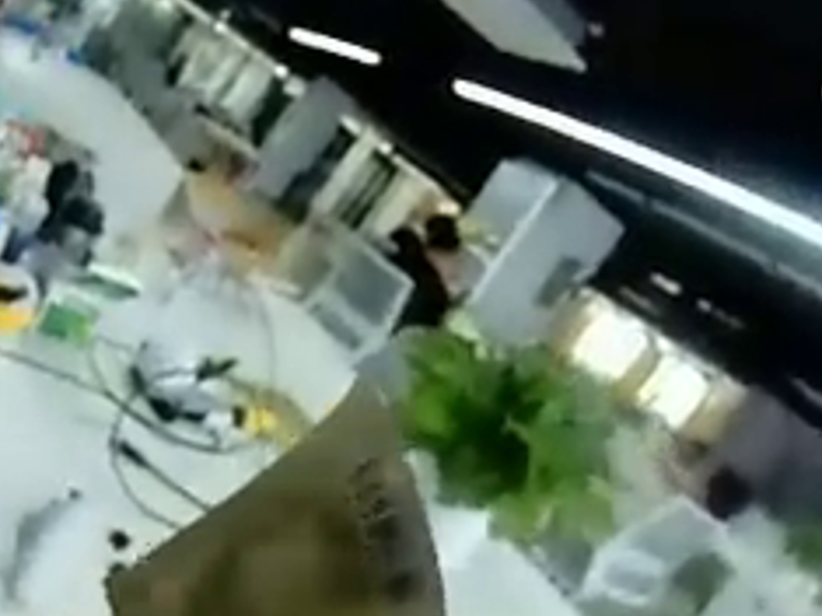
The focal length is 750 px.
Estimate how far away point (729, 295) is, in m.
5.453
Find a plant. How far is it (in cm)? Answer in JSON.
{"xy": [508, 425], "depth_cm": 93.7}
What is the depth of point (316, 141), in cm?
615.9
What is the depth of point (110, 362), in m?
0.919
